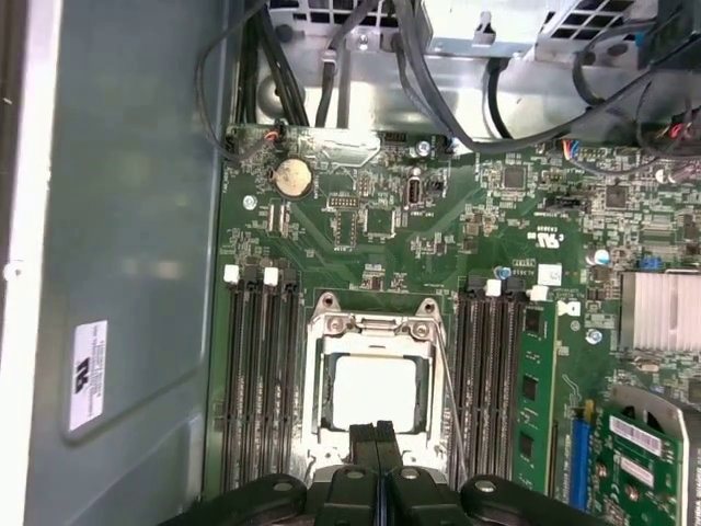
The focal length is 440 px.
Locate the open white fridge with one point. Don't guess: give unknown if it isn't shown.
unknown
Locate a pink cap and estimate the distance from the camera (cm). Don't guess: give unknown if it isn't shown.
unknown
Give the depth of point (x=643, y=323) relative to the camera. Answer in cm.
22.9
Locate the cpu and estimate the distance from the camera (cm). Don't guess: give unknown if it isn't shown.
(x=375, y=390), 22.9 centimeters
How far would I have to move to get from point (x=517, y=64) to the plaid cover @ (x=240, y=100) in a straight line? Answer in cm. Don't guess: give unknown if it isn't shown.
unknown
